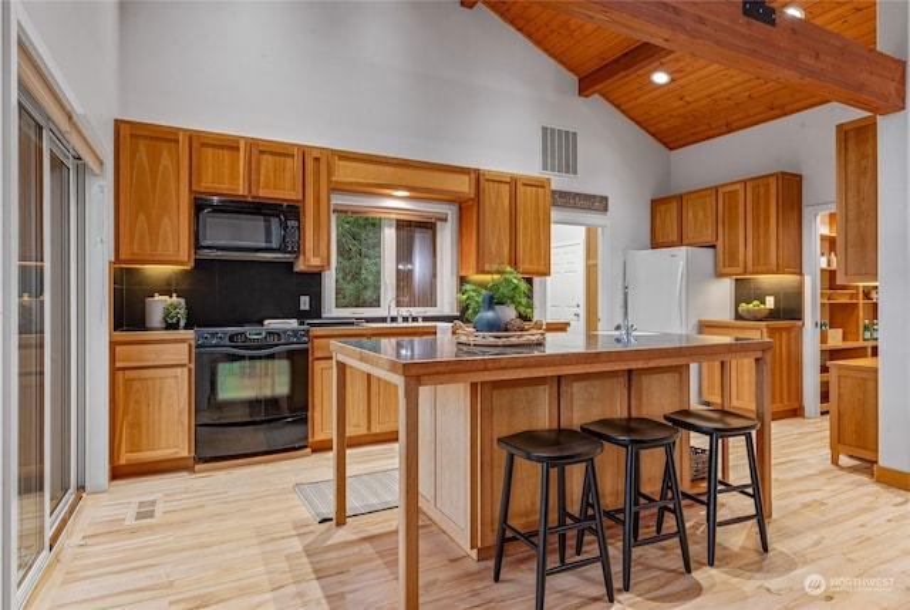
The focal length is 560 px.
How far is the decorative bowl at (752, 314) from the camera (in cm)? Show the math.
Opposite edges: (737, 311), (770, 311)
True span: about 33.4 cm
Apparent span = 770 - 737 = 33 px
Distance from the camera = focal length * true span / apparent span = 560 * 33.4 / 33 = 566.8 cm
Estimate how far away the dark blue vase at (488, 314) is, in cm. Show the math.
Opposite edges: (488, 291), (488, 332)
True span: about 20.0 cm
Apparent span = 332 - 291 = 41 px
Distance from the camera = focal length * true span / apparent span = 560 * 20.0 / 41 = 273.2 cm
